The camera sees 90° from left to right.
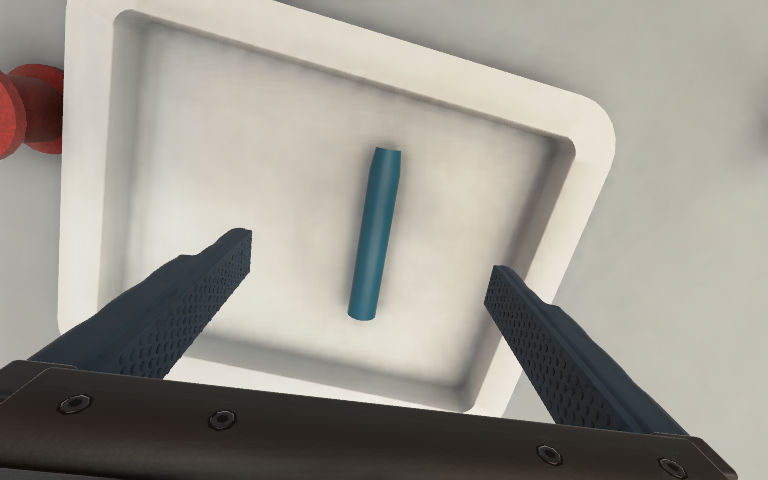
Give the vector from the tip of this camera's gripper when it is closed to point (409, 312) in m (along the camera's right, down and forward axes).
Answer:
(0.025, 0.038, 0.073)

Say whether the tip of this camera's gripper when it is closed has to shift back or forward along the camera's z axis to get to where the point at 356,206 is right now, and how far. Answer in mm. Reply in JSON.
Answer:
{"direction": "forward", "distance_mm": 49}

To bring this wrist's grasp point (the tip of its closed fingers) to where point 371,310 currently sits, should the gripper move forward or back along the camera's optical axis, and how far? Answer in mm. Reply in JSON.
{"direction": "forward", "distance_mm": 52}

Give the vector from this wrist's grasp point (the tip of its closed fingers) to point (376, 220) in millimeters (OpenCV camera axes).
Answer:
(2, -27, 32)

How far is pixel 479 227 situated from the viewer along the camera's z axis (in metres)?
0.26

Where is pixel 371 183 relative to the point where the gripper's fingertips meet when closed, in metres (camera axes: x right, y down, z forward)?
(-0.001, -0.050, 0.028)

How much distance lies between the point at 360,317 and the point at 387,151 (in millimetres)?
111

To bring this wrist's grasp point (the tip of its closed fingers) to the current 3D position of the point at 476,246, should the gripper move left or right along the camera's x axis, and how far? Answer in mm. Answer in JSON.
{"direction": "right", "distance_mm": 71}

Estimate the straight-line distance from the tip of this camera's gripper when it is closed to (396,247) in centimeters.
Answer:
6.1

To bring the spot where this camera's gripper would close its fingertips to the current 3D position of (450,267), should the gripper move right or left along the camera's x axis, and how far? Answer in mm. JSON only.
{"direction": "right", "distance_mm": 53}

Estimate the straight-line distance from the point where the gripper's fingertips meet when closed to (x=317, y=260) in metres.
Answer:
0.07

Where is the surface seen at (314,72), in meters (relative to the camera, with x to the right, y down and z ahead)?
(-0.042, -0.100, 0.230)

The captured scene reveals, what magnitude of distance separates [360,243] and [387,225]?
2.1 centimetres

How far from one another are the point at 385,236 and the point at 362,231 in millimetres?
15

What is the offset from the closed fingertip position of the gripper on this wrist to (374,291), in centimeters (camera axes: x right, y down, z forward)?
(0.0, 1.9, 4.8)

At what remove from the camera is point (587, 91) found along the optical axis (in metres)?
0.24

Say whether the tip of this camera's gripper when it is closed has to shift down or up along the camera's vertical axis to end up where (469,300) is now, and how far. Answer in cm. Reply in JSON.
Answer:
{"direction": "down", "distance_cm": 2.9}

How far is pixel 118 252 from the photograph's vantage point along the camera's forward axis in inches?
9.74

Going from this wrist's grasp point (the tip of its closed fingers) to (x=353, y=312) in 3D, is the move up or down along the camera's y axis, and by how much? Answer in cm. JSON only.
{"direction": "down", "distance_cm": 3.4}

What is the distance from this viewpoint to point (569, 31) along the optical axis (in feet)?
0.76
